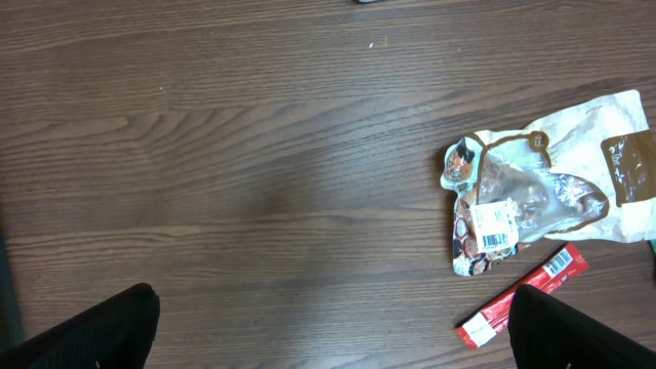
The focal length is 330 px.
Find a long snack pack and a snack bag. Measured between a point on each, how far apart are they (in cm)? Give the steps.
Long snack pack: pixel (566, 265), depth ≈ 35.9 cm
Snack bag: pixel (551, 179), depth ≈ 34.4 cm
Offset across the image ≈ 9.7 cm
Depth offset = 35.9 − 34.4 = 1.5 cm
Total distance = √(offset across the image² + depth offset²) = √(9.7² + 1.5²) = 9.8 cm
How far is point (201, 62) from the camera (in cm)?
36.2
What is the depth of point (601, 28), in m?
0.360
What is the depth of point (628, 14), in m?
0.360
